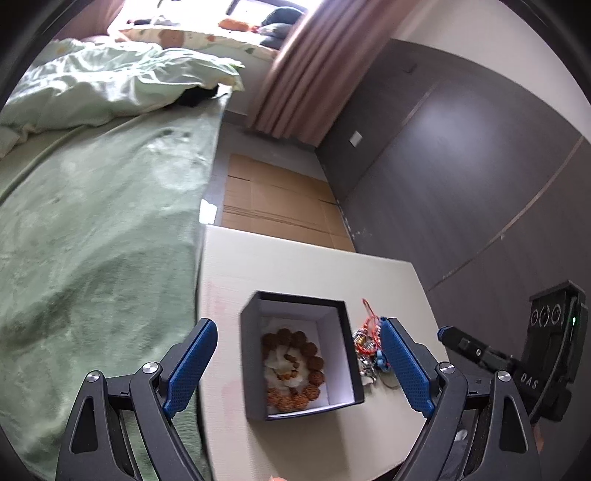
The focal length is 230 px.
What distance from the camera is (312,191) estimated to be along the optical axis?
1320mm

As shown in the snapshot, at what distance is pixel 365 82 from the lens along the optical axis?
118.3cm

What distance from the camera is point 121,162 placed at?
26.9 centimetres

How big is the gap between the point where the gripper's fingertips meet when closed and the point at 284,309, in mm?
105

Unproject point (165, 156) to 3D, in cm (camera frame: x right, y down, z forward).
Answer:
(-23.5, -17.9, 32.7)

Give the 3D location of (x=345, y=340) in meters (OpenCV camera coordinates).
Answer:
(0.050, 0.087, 0.223)

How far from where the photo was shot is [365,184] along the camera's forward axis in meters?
1.15

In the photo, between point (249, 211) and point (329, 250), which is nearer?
point (329, 250)

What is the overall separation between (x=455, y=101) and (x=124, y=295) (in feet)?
3.97

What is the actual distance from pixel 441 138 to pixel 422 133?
119mm

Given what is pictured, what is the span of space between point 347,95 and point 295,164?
64.8 centimetres

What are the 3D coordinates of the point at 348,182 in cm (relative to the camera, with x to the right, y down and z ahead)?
(30.3, -44.3, 128.6)

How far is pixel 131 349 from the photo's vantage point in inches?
6.22

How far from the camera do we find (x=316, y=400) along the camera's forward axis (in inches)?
8.42

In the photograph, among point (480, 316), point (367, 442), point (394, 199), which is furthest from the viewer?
point (394, 199)

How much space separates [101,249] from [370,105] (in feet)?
4.92

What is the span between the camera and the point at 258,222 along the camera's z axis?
96.8 centimetres

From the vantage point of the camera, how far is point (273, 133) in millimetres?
1422

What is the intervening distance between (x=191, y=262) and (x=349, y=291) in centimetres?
22.8

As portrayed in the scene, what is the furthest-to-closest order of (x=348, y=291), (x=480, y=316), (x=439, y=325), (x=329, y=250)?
(x=439, y=325), (x=480, y=316), (x=329, y=250), (x=348, y=291)

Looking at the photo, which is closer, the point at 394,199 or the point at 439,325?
the point at 439,325

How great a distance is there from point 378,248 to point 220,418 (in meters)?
0.99

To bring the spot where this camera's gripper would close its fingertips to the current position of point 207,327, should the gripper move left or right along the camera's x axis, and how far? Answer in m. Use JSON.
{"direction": "left", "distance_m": 0.042}

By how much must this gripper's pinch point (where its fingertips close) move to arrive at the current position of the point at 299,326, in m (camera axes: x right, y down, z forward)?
(0.003, 0.046, 0.127)

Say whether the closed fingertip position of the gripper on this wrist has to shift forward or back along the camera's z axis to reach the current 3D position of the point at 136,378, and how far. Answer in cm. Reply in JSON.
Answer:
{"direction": "back", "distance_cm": 7.2}

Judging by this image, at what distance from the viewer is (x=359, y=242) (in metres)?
1.15
